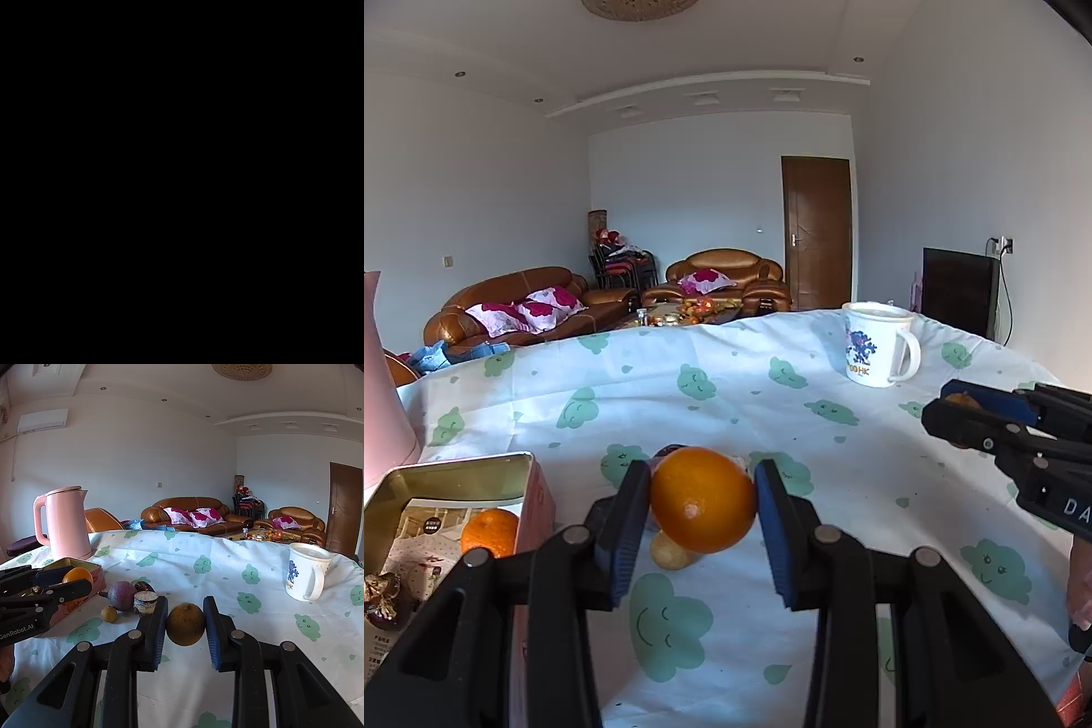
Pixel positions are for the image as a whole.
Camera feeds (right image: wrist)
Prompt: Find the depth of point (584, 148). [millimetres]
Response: 3787

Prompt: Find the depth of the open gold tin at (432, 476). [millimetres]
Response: 184

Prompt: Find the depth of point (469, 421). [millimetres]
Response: 315

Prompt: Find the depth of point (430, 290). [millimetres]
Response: 1854

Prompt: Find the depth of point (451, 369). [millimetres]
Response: 346

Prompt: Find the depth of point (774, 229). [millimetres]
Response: 4095

